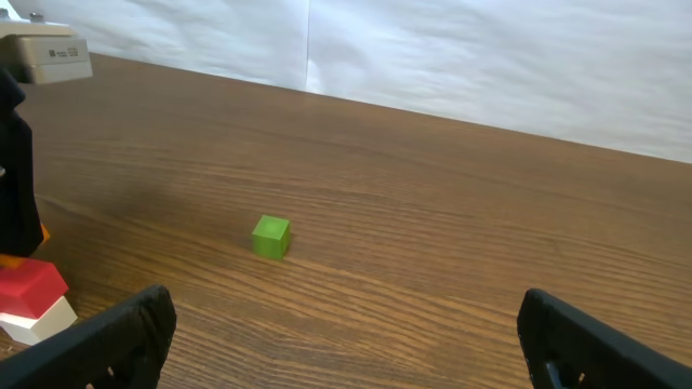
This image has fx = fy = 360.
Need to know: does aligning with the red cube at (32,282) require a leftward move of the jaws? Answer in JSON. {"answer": true}
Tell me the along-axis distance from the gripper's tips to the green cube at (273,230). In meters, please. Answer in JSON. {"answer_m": 0.194}
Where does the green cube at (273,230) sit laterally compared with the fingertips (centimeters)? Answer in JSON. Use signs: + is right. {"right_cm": -6.8}
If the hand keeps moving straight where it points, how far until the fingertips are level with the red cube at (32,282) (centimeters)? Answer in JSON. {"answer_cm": 9.0}
